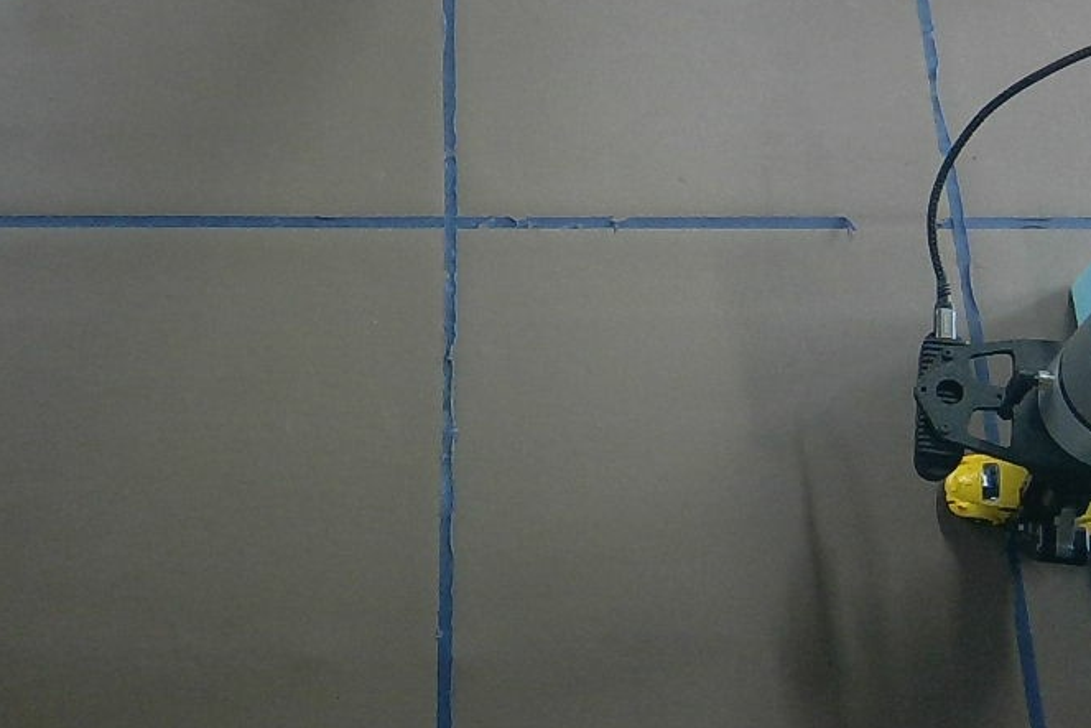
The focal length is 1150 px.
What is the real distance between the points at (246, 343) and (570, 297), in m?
0.247
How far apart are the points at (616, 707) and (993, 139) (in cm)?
54.8
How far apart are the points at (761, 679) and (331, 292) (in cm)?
41.6
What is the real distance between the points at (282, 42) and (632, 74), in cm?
29.1
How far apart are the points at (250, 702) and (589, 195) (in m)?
0.452
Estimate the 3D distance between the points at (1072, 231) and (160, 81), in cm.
73.4
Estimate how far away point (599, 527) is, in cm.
81.6
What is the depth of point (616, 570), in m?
0.800
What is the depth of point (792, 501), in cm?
82.3
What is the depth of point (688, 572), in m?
0.799
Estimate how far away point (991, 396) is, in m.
0.644
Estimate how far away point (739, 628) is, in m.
0.790
